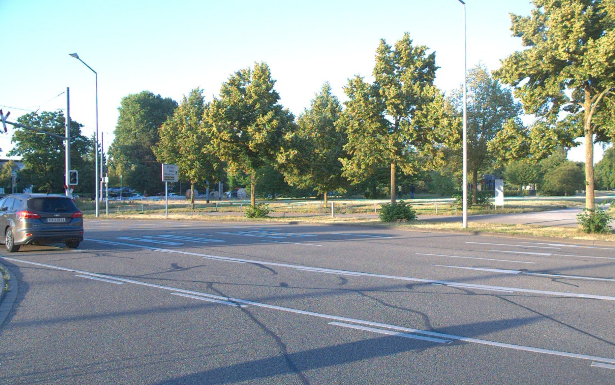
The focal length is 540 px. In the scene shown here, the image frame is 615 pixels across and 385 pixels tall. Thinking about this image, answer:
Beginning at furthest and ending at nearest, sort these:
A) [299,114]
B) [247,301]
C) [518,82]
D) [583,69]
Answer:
[299,114], [518,82], [583,69], [247,301]

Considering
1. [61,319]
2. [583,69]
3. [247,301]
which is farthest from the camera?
[583,69]

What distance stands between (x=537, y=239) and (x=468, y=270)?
10116 mm

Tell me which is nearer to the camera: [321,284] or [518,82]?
[321,284]

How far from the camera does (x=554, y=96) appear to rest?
2249 centimetres

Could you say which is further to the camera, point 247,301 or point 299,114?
point 299,114

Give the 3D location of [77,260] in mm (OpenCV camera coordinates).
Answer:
(-5248, 1474, 12512)

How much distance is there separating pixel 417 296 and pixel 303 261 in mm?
4622

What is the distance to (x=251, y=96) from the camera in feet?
112

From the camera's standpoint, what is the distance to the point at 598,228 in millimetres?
20374

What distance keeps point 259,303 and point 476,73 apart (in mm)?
30766

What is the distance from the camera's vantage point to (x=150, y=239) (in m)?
18.7

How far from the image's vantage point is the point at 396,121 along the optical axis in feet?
94.2

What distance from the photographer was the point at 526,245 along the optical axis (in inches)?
666

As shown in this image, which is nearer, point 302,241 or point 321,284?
point 321,284

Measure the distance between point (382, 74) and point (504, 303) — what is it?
21.8m

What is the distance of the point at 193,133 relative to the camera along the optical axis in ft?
148

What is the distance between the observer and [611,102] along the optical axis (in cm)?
2047

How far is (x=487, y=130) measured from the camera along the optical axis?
32.2 meters

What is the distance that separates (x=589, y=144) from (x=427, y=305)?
54.9 ft

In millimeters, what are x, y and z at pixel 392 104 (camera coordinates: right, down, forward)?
(4162, -4091, 26516)

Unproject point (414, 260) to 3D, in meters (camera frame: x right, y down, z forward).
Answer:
(2.53, 1.53, 12.85)

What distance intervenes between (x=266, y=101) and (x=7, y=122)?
50.8 feet
